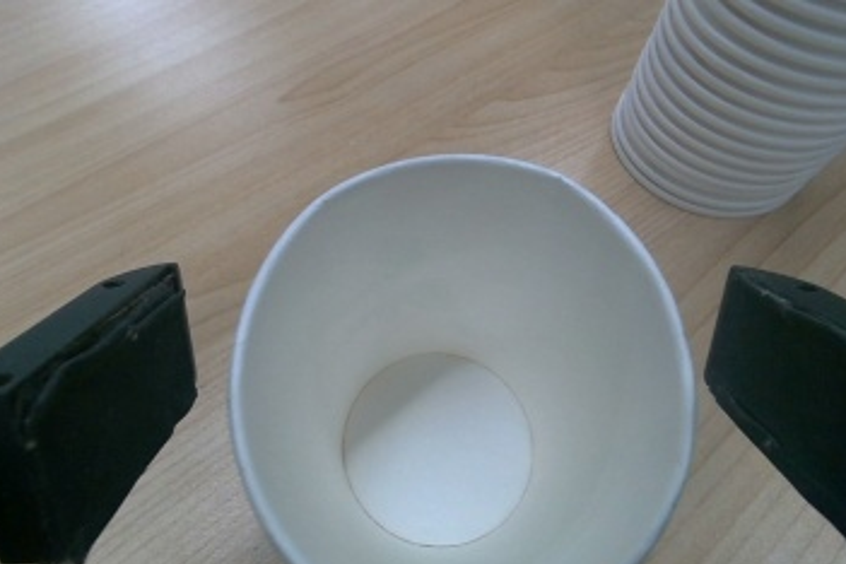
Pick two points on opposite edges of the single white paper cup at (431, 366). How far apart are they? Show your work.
True span ≈ 6.6 cm
Edge pixels: (235, 366), (690, 366)
Span in pixels = 690 − 235 = 455 px
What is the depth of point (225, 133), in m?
0.203
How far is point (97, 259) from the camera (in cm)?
17.7
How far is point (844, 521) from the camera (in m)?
0.066
